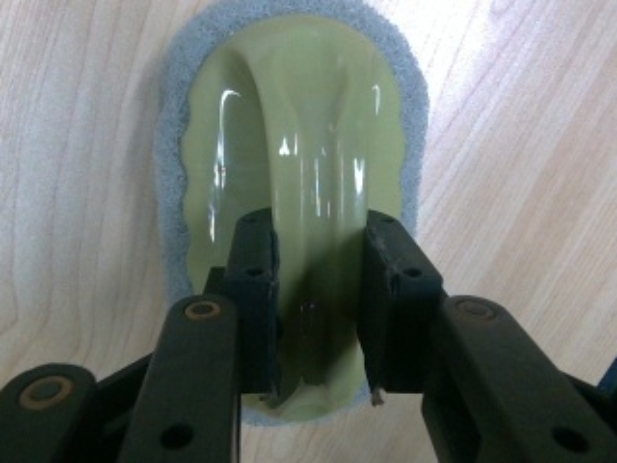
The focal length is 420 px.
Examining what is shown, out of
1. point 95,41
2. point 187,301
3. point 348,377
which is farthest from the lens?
point 95,41

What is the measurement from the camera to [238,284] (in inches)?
2.96

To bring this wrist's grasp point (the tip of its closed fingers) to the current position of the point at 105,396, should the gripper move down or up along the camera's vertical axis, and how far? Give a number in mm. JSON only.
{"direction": "down", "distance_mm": 18}

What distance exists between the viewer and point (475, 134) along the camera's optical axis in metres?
0.16

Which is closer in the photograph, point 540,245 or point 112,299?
point 112,299

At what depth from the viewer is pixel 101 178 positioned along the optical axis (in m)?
0.14

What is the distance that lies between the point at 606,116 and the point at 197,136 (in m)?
0.15

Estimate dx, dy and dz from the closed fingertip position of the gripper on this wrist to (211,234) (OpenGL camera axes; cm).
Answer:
(-2.9, 0.7, -0.5)

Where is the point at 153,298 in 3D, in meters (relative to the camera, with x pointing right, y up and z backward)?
(-0.060, -0.025, -0.156)

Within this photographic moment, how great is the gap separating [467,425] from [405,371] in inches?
0.66

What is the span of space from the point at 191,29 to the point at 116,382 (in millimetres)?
105

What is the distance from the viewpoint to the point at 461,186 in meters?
0.16

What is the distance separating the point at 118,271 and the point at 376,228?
0.10 metres

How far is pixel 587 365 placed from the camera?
19.5 centimetres

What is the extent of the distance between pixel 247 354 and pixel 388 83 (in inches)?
3.02

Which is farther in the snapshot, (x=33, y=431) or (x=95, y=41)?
(x=95, y=41)

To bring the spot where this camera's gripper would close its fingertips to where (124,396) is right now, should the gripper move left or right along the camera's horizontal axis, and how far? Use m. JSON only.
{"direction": "left", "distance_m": 0.030}

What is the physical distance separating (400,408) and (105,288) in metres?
0.13

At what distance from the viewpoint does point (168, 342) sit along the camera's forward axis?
0.06 metres

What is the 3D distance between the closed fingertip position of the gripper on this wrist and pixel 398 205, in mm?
34

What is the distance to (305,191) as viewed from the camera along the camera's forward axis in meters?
0.09

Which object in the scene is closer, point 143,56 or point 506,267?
point 143,56

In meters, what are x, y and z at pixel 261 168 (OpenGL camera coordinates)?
(-0.012, 0.016, -0.106)

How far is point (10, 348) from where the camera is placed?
0.15m

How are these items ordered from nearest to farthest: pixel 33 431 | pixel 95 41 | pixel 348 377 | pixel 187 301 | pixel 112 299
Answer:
1. pixel 33 431
2. pixel 187 301
3. pixel 348 377
4. pixel 95 41
5. pixel 112 299

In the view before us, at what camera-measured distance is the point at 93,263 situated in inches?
5.88

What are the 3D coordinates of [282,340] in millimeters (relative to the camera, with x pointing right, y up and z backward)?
(-6, -25, -97)
